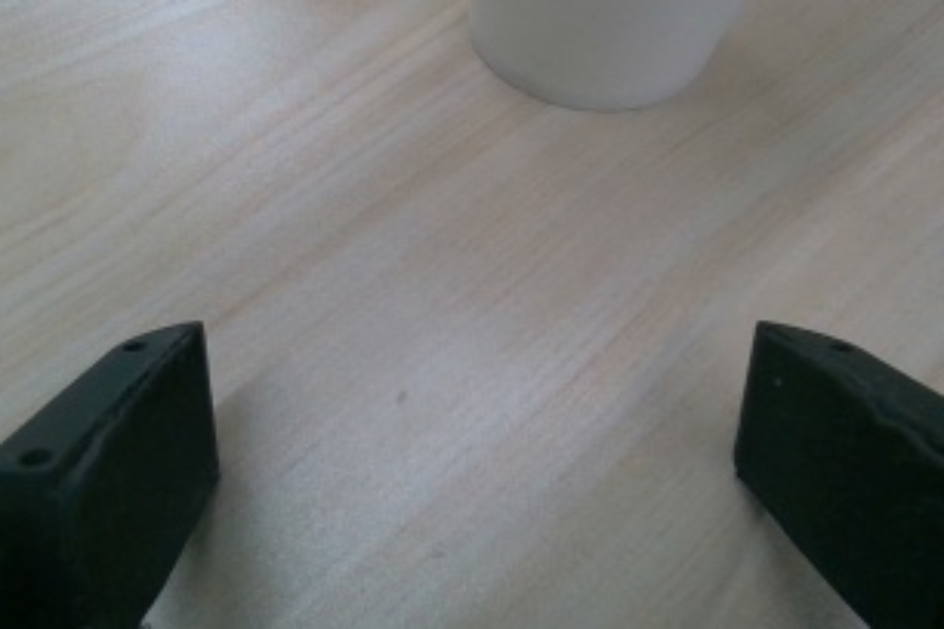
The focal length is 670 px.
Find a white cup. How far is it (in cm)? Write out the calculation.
Pixel: (600, 20)
Edge pixels: (473, 29), (723, 29)
Size in pixels = 723 - 473 = 250 px
Actual size ≈ 5.1 cm
Depth = focal length · actual size / size in pixels = 670 · 5.1 / 250 = 13.7 cm
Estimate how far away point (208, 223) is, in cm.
12.9
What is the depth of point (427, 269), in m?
0.12
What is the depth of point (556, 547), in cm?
9.7
